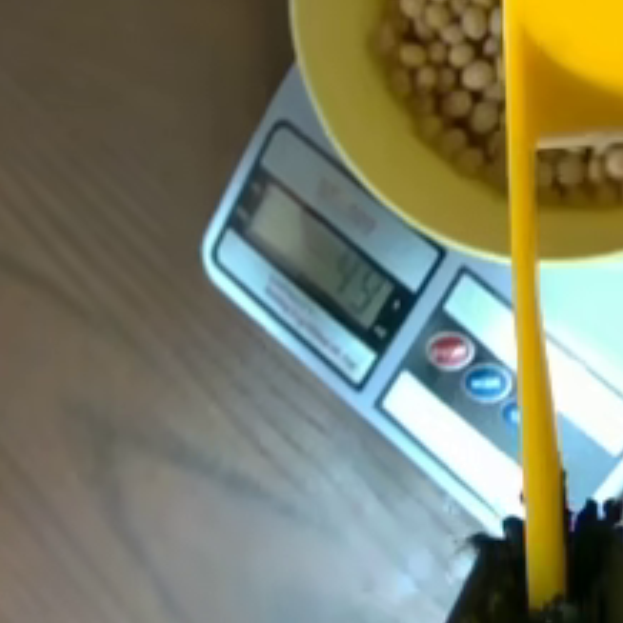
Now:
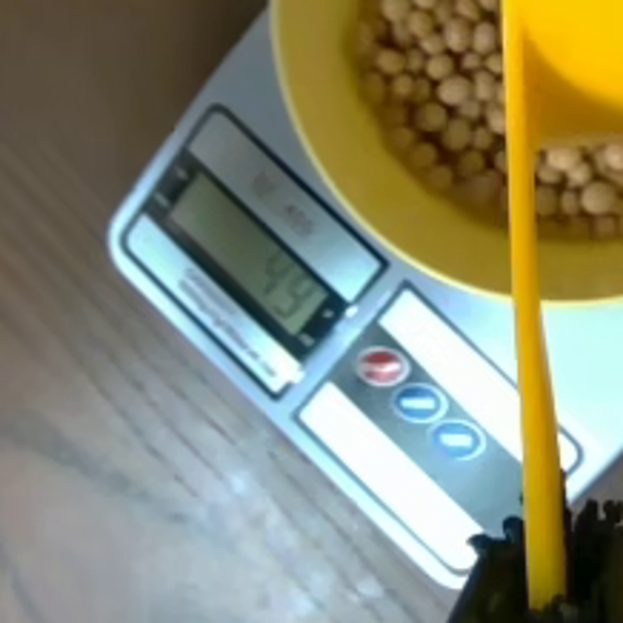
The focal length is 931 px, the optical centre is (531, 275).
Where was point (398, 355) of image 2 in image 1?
[463, 339]
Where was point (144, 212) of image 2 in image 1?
[229, 226]
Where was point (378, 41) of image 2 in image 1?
[400, 37]
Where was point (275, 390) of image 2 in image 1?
[357, 381]
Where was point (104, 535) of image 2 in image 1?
[225, 530]
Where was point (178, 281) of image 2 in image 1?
[264, 287]
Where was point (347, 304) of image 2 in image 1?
[412, 294]
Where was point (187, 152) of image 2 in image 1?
[259, 167]
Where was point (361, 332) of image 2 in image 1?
[428, 320]
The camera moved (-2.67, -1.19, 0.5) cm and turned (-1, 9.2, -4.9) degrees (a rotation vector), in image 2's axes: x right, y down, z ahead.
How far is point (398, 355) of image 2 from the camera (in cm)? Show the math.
In image 1: (463, 339)
Lens distortion: small
With the camera's turn undone = (463, 339) rotated by (1, -9.2, 4.9) degrees = (305, 311)
Shift in x = 305 - 398 = -93 px
Pixels from centre = 305 - 531 = -226 px
Depth = (focal length * move right - pixels from centre * move ahead) / shift = (931 * (-2.67) - (-226) * 0.5) / (-93) = (-2485.77 - (-113)) / (-93) = -2372.77 / (-93) = 25.5 cm
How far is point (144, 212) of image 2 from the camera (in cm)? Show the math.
In image 1: (229, 226)
Lens distortion: small
With the camera's turn undone = (229, 226) rotated by (1, -9.2, 4.9) degrees = (59, 172)
Shift in x = 59 - 144 = -85 px
Pixels from centre = 59 - 531 = -472 px
Depth = (focal length * move right - pixels from centre * move ahead) / shift = (931 * (-2.67) - (-472) * 0.5) / (-85) = (-2485.77 - (-236)) / (-85) = -2249.77 / (-85) = 26.5 cm
